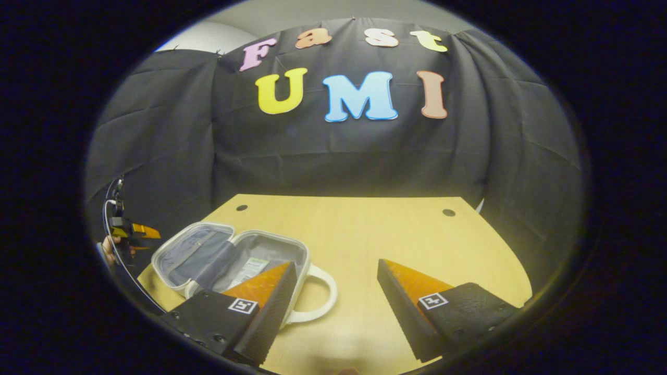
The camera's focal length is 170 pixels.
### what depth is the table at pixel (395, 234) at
47.8 cm

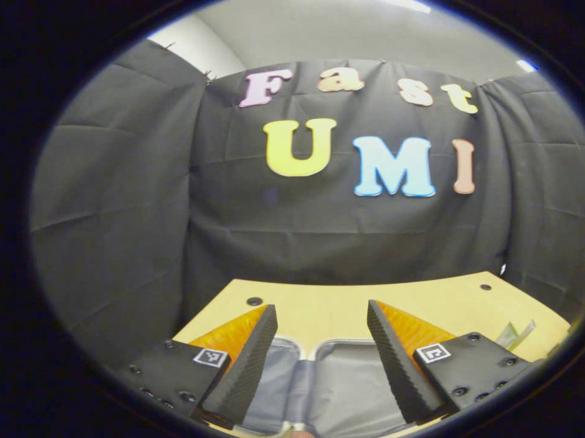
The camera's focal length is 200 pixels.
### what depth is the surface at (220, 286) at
119.4 cm

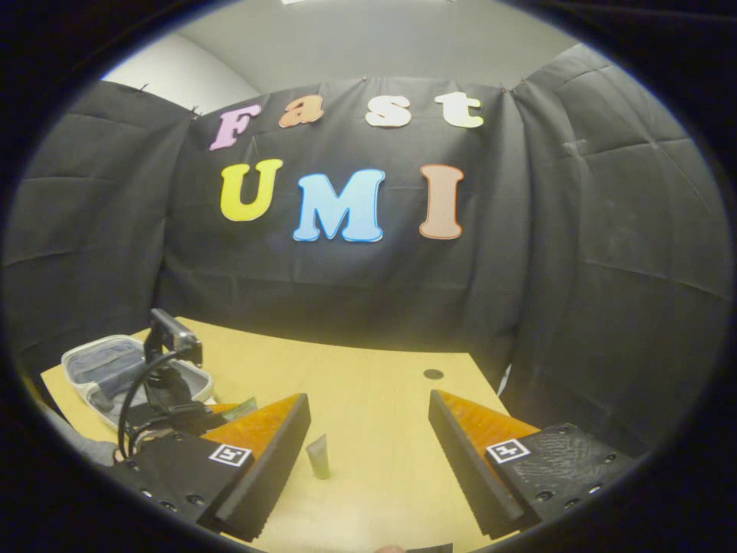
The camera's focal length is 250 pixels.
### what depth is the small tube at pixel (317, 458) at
23.0 cm

